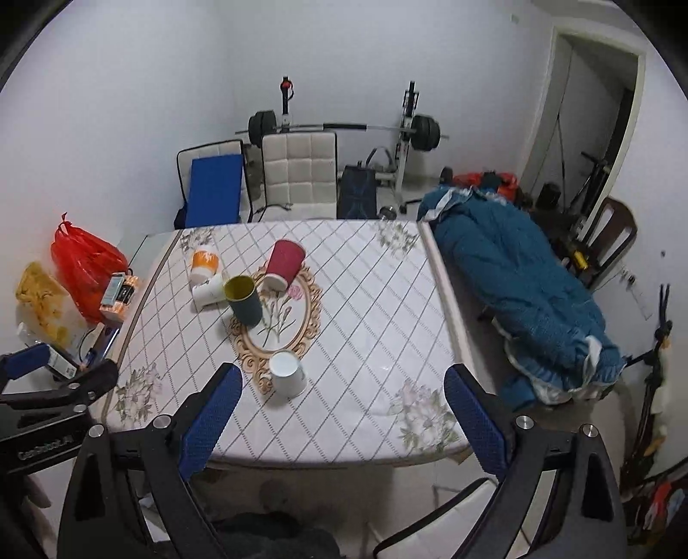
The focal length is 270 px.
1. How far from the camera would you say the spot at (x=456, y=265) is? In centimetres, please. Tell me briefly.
The spot at (x=456, y=265) appears at a camera distance of 152.9cm.
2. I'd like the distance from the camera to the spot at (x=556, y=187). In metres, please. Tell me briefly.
In this image, the depth of the spot at (x=556, y=187) is roughly 2.299m.
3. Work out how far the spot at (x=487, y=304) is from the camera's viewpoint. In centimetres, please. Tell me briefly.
The range from the camera to the spot at (x=487, y=304) is 122.6cm.
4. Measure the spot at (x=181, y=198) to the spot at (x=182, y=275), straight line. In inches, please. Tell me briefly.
The spot at (x=181, y=198) and the spot at (x=182, y=275) are 35.3in apart.
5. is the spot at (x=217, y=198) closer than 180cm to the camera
Yes
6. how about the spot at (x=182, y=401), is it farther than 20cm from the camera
Yes
